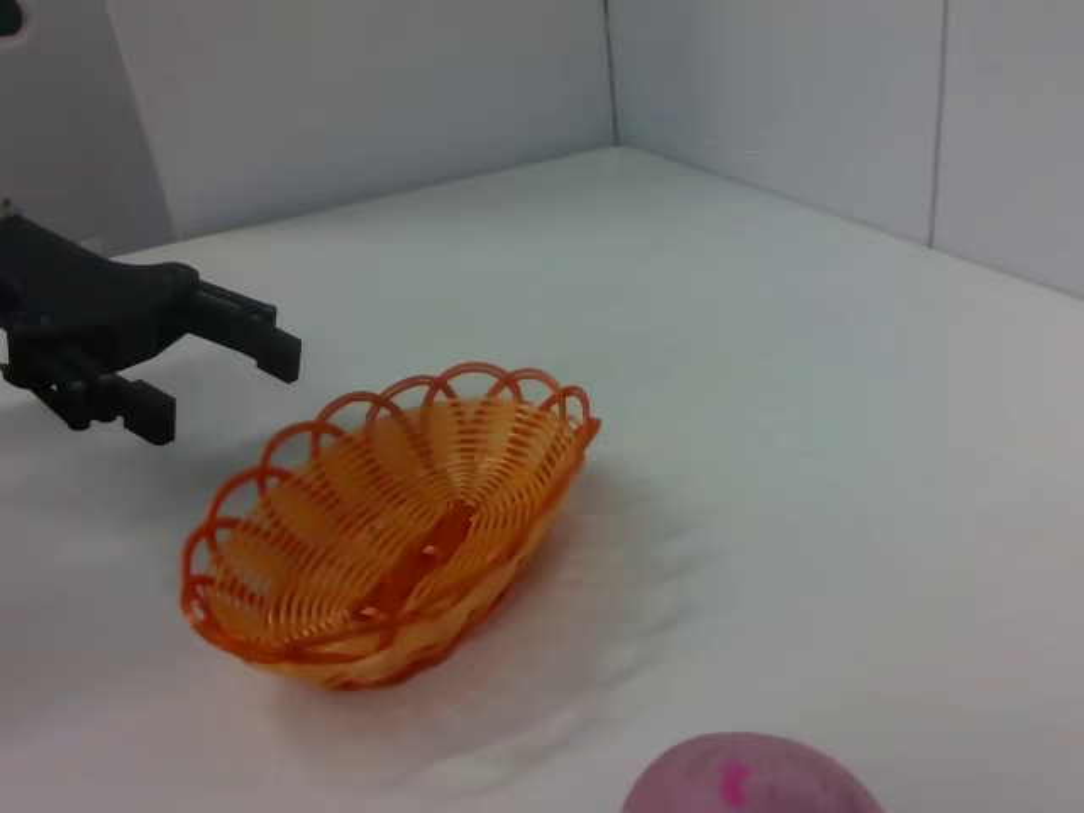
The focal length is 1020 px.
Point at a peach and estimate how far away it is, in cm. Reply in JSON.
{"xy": [754, 781], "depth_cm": 23.6}
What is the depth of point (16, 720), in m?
0.33
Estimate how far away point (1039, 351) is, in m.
0.48
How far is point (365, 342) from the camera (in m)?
0.58
